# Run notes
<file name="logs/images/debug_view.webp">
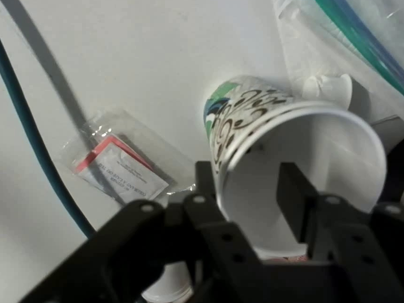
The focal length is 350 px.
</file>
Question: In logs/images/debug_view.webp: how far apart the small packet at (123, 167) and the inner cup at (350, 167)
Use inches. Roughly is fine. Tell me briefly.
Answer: I'd say 7 inches.

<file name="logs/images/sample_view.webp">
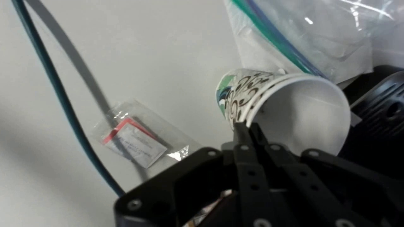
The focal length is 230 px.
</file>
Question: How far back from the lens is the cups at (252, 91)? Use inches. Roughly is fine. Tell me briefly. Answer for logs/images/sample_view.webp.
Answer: 7 inches.

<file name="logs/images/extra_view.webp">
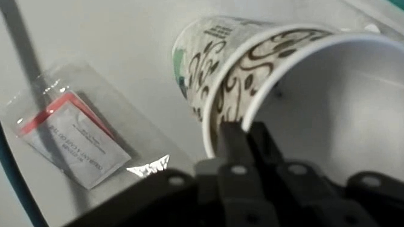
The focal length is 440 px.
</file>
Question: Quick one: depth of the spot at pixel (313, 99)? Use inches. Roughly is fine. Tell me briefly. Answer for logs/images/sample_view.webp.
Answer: About 8 inches from the camera.

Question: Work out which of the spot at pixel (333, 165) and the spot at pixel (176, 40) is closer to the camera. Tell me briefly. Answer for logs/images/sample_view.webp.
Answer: The spot at pixel (333, 165) is nearer.

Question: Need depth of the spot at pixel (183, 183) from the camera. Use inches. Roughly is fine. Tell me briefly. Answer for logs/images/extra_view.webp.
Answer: I'd say 5 inches.

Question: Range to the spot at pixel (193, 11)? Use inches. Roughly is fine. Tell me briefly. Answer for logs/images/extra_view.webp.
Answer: I'd estimate 12 inches.

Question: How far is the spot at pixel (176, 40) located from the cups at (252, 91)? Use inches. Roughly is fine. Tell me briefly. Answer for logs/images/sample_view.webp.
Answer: 5 inches or so.

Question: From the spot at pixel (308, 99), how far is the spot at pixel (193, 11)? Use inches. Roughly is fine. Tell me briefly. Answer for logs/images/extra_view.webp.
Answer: approx 4 inches

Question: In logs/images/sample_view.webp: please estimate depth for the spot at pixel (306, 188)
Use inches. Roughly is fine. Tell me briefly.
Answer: The camera is 3 inches from the spot at pixel (306, 188).

